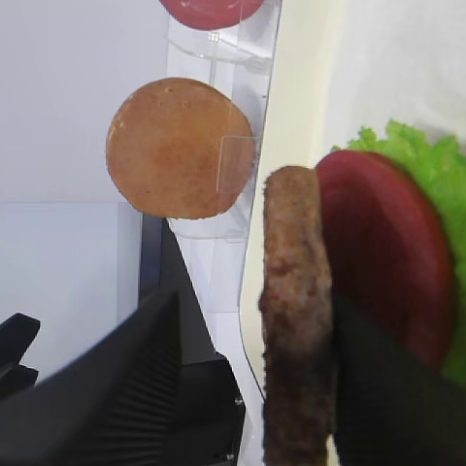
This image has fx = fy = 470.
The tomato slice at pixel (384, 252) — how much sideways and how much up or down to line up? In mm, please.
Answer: Move the gripper 38 millimeters to the right and 8 millimeters up.
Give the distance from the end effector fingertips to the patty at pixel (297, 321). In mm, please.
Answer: It measures 24 millimeters.
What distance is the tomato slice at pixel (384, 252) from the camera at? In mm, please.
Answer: It's roughly 139 millimeters from the lens.
